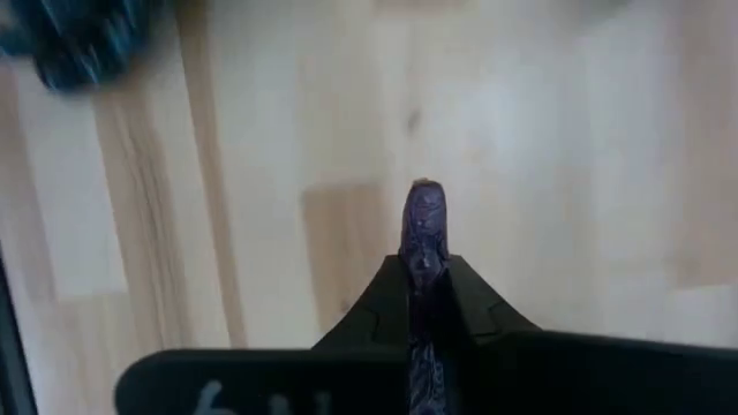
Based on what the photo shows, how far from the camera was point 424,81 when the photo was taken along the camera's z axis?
17.1 centimetres

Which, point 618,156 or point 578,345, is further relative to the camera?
point 618,156

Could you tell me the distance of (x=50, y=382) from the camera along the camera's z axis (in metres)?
0.18

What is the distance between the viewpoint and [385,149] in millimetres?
174

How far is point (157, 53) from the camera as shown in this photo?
0.17m

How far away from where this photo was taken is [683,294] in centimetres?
18.2

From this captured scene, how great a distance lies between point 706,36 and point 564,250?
0.12m

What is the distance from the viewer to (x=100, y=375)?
18.1 centimetres

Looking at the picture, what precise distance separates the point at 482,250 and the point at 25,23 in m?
0.20

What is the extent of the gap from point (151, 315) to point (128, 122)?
0.301 ft

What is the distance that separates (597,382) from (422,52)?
161mm

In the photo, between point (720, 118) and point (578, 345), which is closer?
point (578, 345)

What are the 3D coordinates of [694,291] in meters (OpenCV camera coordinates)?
(0.158, 0.040, 0.182)

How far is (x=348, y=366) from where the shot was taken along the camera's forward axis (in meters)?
0.04

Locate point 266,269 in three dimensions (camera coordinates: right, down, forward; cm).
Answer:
(-5.1, 2.8, 17.8)

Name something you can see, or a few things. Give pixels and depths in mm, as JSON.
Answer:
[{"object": "dark purple eggplant", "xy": [421, 235], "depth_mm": 93}]

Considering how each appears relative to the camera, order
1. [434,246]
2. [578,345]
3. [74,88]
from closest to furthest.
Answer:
[578,345], [434,246], [74,88]

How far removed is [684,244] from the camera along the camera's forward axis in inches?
7.08
